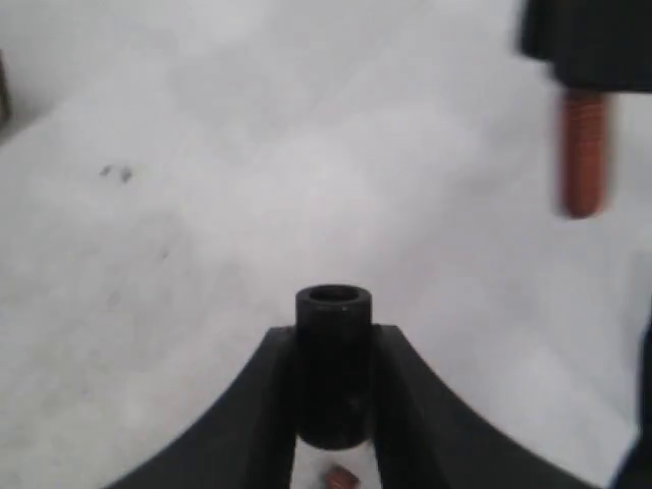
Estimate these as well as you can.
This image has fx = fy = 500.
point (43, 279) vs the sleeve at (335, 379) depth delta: 5.6in
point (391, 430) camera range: 3.5in
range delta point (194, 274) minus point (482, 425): 8.2in
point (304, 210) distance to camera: 13.1in
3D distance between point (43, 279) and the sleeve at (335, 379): 7.9in
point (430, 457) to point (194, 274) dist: 9.2in
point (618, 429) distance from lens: 14.7in
